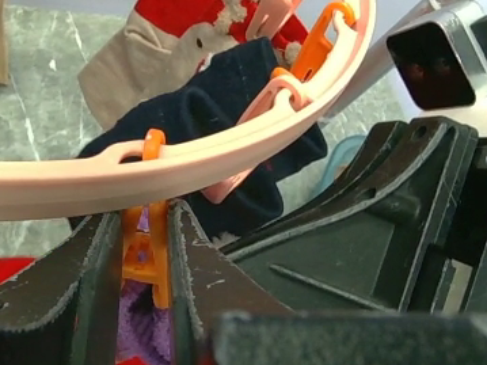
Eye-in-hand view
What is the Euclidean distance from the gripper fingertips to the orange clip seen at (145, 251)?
Approximately 12 millimeters
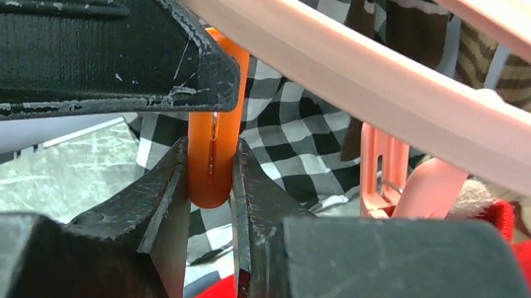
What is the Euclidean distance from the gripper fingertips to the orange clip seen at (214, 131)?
Approximately 29 millimeters
